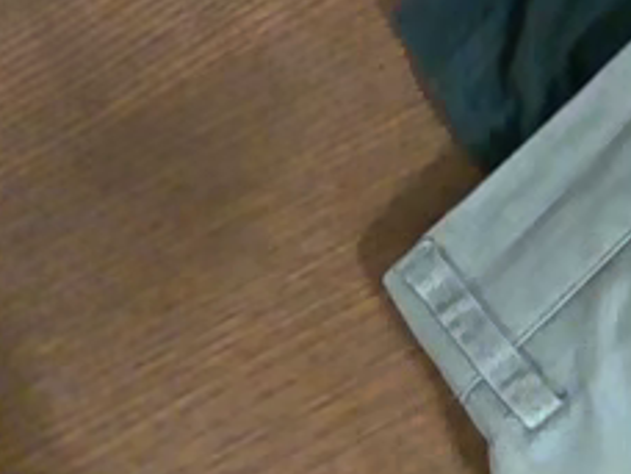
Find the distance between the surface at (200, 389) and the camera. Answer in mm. 244
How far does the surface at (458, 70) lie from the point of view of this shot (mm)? 234
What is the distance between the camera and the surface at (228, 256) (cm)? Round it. 25
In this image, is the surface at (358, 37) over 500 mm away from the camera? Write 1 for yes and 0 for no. 0
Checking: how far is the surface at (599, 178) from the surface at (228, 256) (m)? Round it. 0.10
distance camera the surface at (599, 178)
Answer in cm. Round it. 21
